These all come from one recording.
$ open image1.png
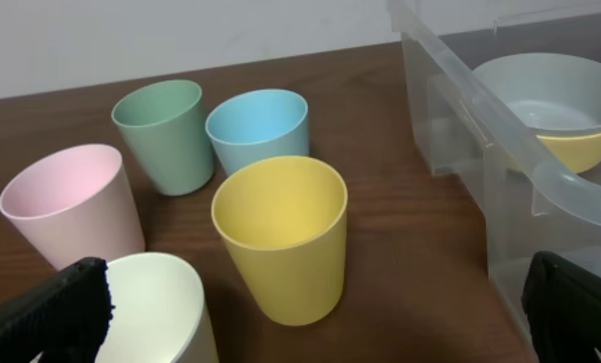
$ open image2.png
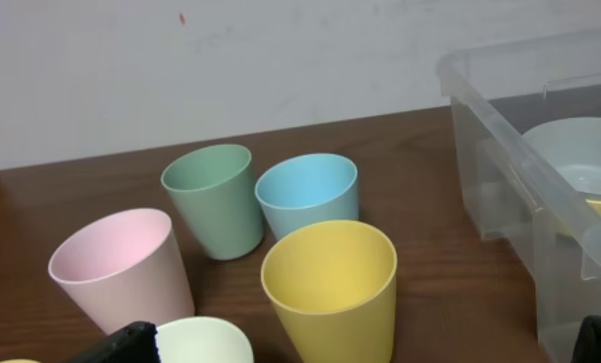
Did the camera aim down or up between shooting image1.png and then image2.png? Up.
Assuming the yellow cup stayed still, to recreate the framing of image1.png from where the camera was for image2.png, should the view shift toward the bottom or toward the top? Toward the bottom.
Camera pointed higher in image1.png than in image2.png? No.
